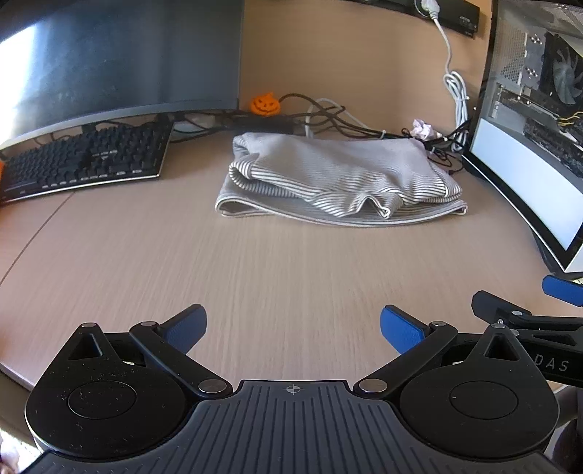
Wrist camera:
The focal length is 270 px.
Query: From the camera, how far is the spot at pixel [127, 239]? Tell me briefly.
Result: 25.7 cm, roughly.
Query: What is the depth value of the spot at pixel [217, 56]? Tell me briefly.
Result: About 30.1 cm.
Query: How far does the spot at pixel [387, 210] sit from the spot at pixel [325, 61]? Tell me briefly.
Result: About 36.9 cm, straight-line.
